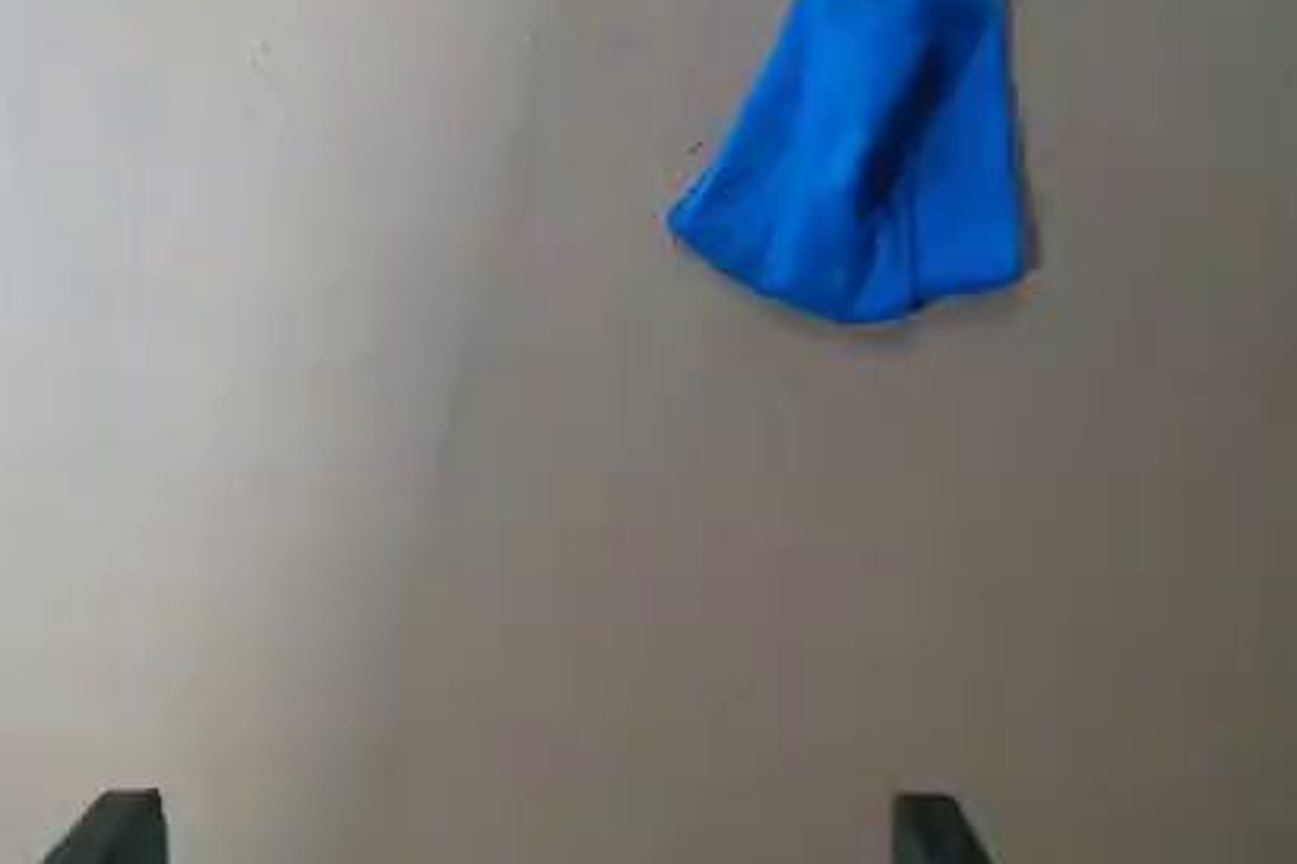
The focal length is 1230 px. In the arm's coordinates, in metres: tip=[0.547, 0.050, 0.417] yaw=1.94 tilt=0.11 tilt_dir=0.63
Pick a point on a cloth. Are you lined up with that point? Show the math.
Cloth: pixel (858, 197)
Where the gripper would land: (562, 295)
Gap right in the image ≈ 0.132 m
Gap up in the image ≈ 0.043 m
Image right, in the arm's axes = (cos(yaw), sin(yaw)) = (cos(1.94), sin(1.94)) = (-0.361, 0.933)
Image up, in the arm's axes = (-sin(yaw), cos(yaw)) = (-0.933, -0.361)
Move = gap right × image right + gap up × image up = 0.132 × (-0.361, 0.933) + 0.043 × (-0.933, -0.361) = (-0.088, 0.108) m
Goal = tip + move = (0.547, 0.050) + (-0.088, 0.108) = (0.459, 0.158) m
Length of the move = √((-0.088)² + 0.108²) = 0.139 m
Lined up (within 0.02 m)? 0.139 ≥ 0.02, so no
